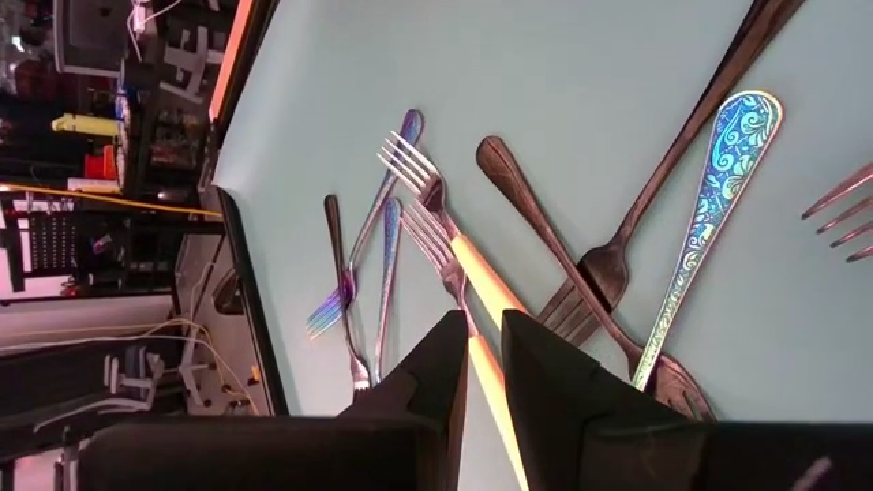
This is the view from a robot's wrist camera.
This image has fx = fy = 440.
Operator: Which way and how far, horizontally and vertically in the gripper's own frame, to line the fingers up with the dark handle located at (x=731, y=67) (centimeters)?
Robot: 9.6 centimeters right, then 6.4 centimeters up
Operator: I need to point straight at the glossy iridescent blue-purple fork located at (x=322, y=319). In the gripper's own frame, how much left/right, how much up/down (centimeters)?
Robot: 11.6 centimeters left, then 13.7 centimeters down
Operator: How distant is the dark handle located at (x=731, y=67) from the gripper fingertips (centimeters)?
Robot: 13.8 centimeters
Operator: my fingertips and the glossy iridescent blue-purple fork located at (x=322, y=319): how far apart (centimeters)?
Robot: 30.8 centimeters
